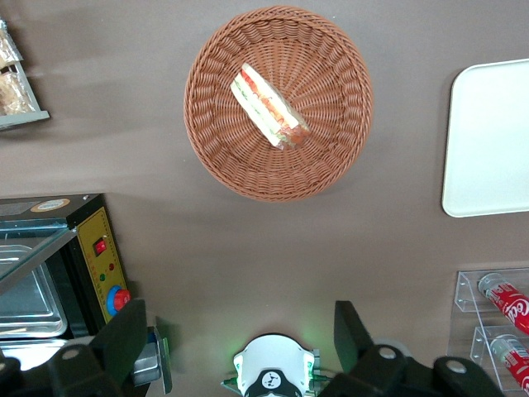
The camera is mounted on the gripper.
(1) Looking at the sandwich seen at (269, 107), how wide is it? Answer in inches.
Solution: About 2.1 inches
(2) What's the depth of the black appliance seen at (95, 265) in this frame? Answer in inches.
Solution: About 22.5 inches
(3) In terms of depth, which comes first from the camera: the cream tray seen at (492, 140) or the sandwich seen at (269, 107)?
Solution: The sandwich
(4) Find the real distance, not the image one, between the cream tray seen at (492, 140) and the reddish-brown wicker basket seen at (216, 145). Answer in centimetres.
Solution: About 47.6 centimetres
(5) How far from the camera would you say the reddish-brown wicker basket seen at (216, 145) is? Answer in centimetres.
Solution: About 55.1 centimetres
